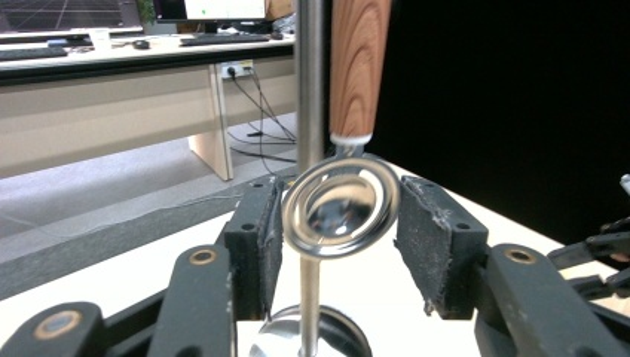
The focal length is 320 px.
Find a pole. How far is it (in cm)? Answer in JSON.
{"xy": [311, 112], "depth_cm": 19.9}
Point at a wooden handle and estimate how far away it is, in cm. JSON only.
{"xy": [358, 67], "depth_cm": 12.7}
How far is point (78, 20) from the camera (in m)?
1.433
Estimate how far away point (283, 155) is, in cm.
207.5
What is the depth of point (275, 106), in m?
1.730
